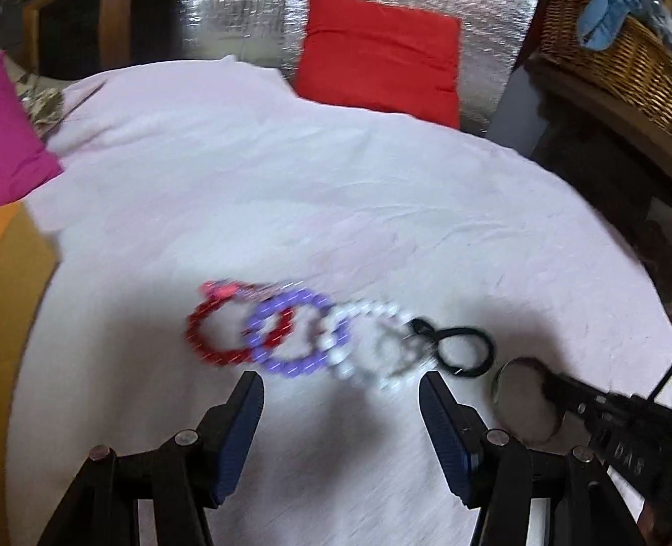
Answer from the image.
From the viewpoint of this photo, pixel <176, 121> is 385 millimetres away.
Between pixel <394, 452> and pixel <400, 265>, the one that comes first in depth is pixel <394, 452>.
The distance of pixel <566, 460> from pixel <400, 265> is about 181 millimetres.
